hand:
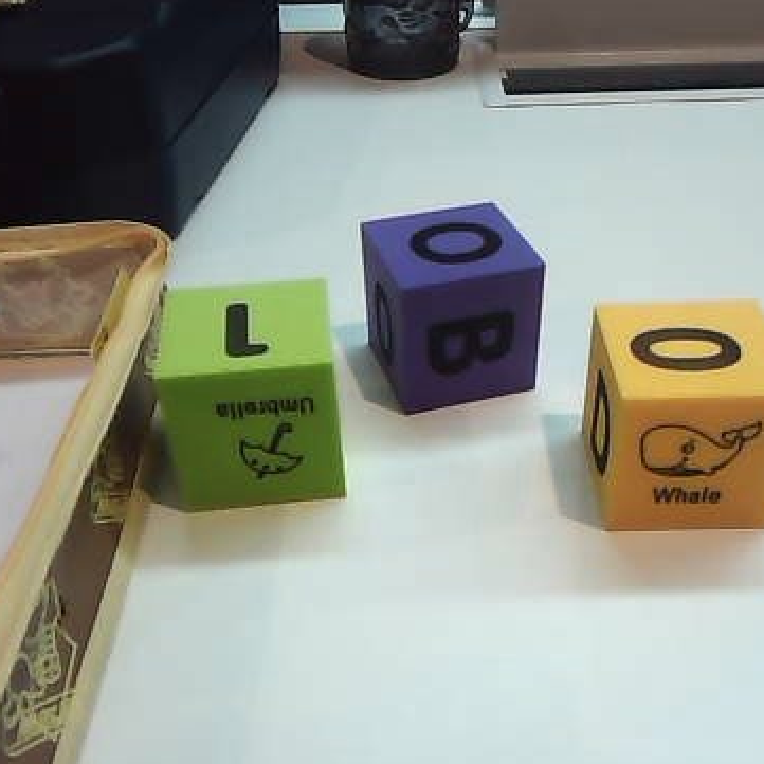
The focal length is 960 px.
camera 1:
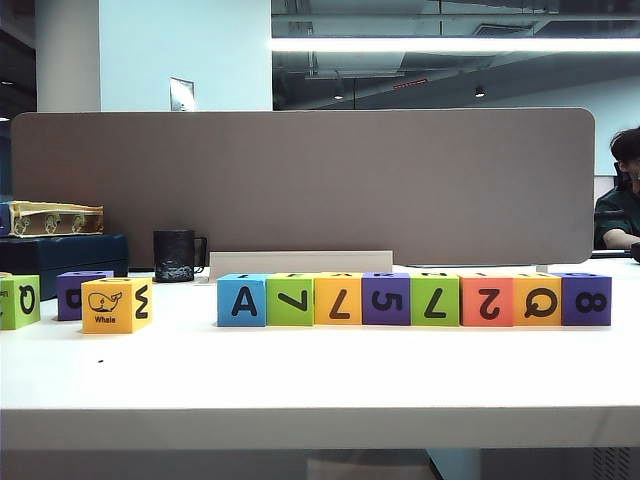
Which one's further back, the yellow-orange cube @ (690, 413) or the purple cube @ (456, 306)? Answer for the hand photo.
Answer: the purple cube
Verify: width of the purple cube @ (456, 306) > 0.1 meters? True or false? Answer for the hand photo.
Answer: false
